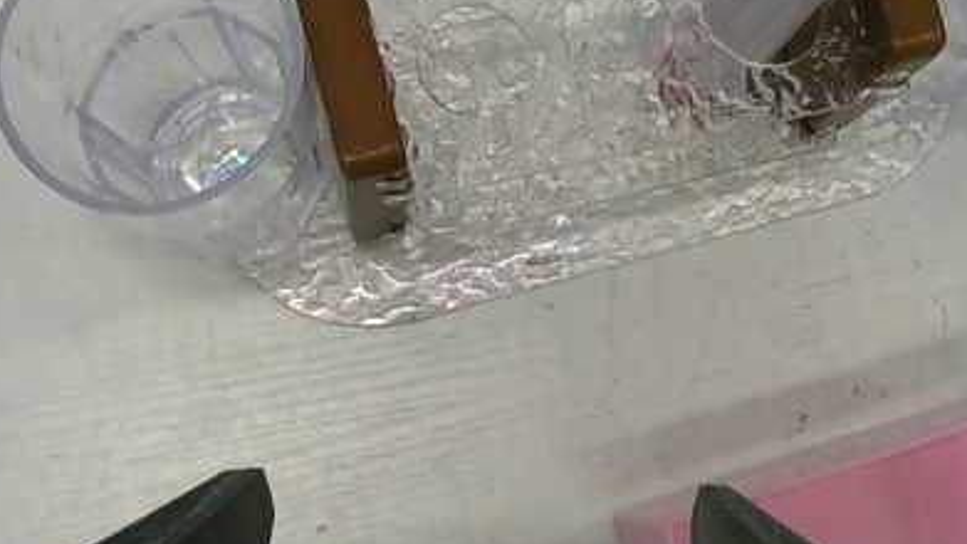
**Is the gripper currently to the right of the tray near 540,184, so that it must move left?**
Nope

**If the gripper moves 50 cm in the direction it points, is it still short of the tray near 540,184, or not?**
Nope

